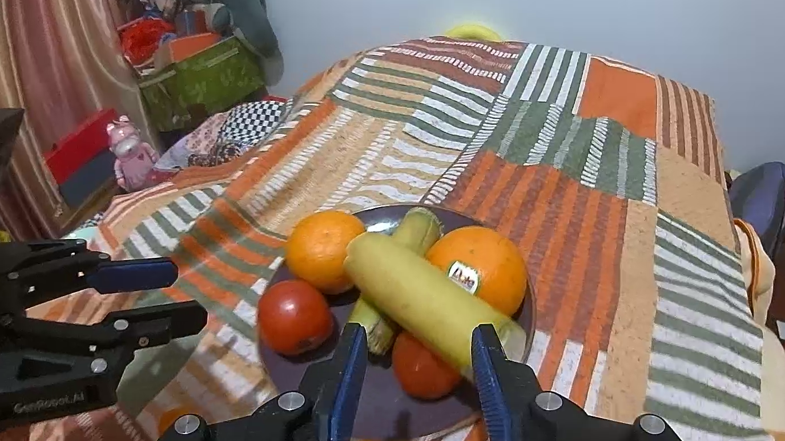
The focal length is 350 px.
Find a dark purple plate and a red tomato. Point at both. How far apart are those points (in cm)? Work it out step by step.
Dark purple plate: at (386, 413), depth ≈ 19.4 cm
Red tomato: at (294, 315), depth ≈ 20.4 cm
Offset in the image plane ≈ 8.1 cm
Depth offset = 20.4 − 19.4 = 1.0 cm
Distance = √(offset in the image plane² + depth offset²) = √(8.1² + 1.0²) = 8.2 cm
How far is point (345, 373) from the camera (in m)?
0.091
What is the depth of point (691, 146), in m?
0.352
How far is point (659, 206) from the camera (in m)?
0.298
